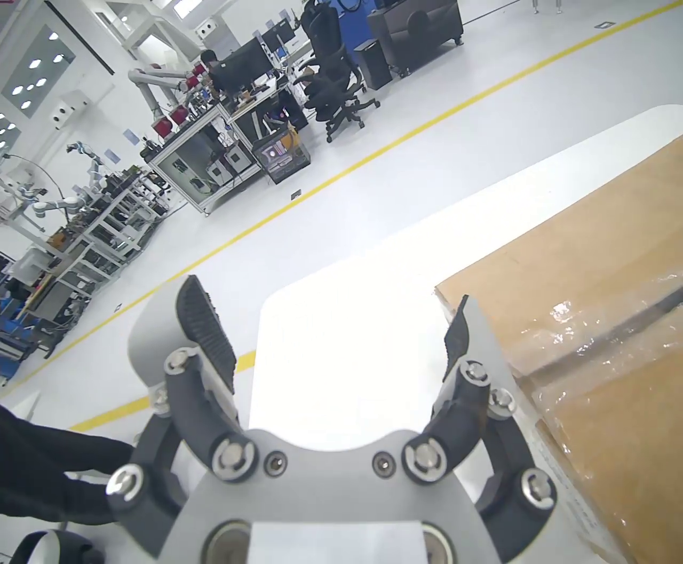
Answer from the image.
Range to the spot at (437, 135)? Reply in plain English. The camera's distance to the spot at (437, 135) comes out to 1.84 meters.
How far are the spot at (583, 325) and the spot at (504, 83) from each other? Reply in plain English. The distance separating the spot at (583, 325) and the spot at (504, 83) is roughly 2.55 meters.
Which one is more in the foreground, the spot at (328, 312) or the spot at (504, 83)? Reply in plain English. Comparing how far the spot at (328, 312) and the spot at (504, 83) are from the camera, the nearer is the spot at (328, 312).
